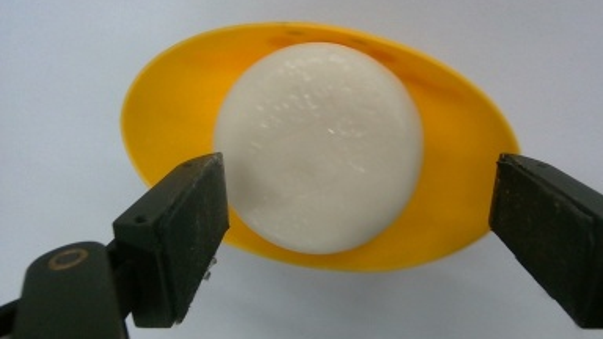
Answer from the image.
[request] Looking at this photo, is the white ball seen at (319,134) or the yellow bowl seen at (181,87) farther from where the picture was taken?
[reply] The yellow bowl is deeper.
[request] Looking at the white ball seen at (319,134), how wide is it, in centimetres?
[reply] About 5.7 centimetres, judging by the image.
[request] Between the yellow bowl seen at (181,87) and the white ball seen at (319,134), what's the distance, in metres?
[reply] Roughly 0.055 metres in a straight line.
